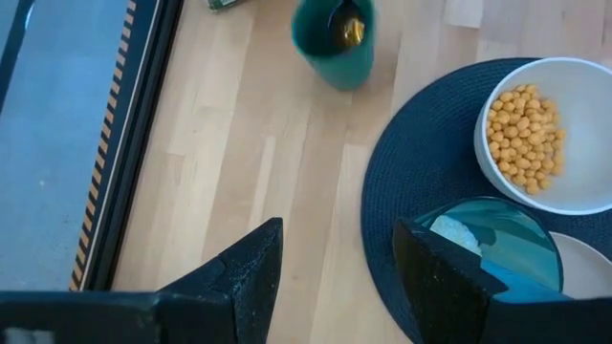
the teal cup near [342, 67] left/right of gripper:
right
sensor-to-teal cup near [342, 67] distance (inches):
11
